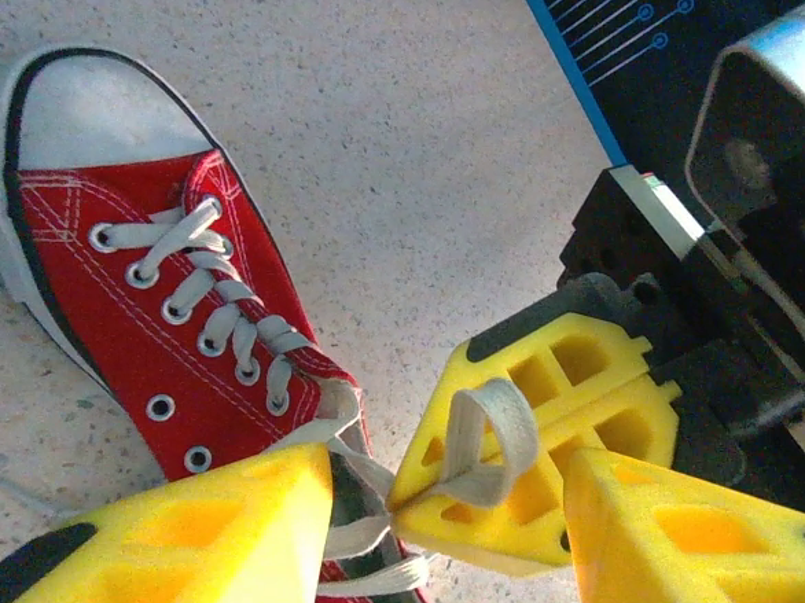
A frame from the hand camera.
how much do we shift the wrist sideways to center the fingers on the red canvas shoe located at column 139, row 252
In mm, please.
Left 102 mm.

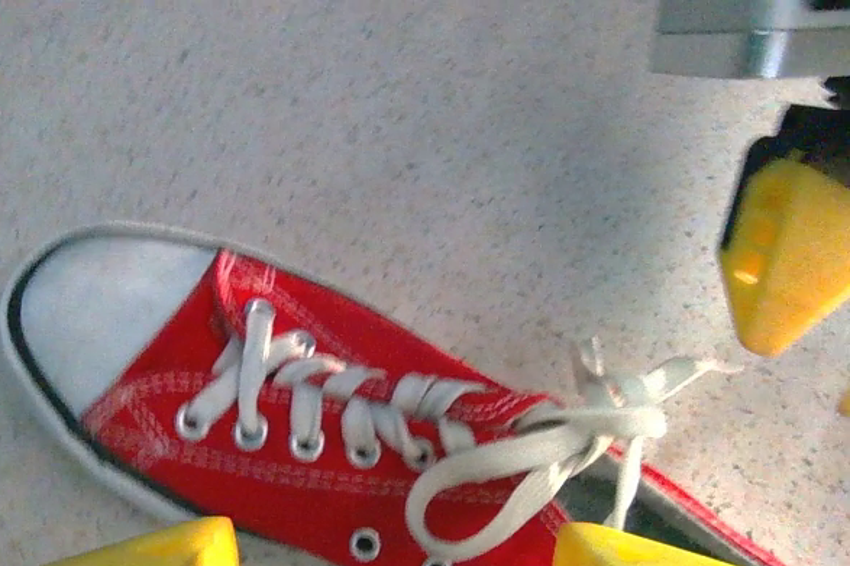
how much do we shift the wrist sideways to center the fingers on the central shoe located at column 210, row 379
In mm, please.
Left 52 mm.

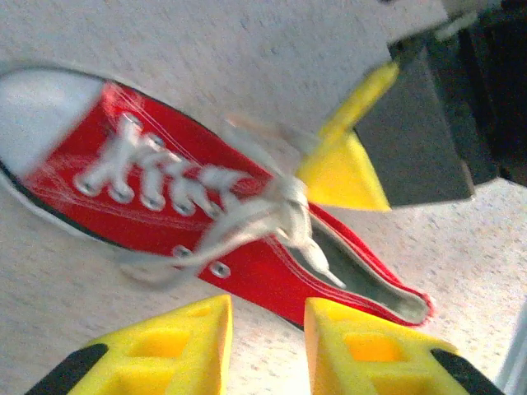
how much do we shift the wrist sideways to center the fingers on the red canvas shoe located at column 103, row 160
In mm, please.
Left 82 mm.

